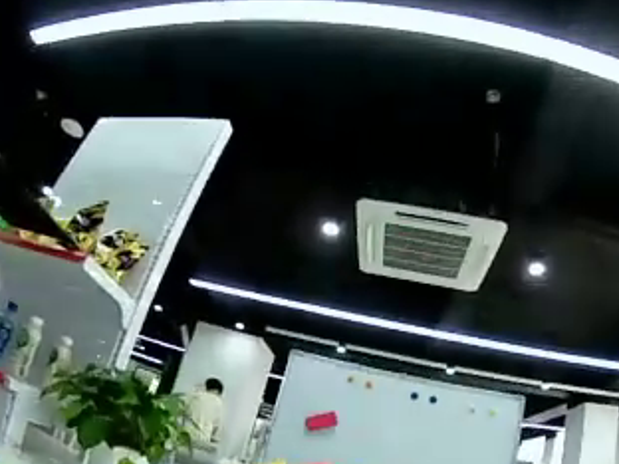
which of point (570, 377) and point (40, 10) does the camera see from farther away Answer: It would be point (570, 377).
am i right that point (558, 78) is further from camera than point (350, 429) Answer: Yes
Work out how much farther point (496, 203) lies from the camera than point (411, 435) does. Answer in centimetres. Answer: Depth difference is 172 centimetres.
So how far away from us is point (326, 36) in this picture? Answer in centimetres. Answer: I'd say 237 centimetres.
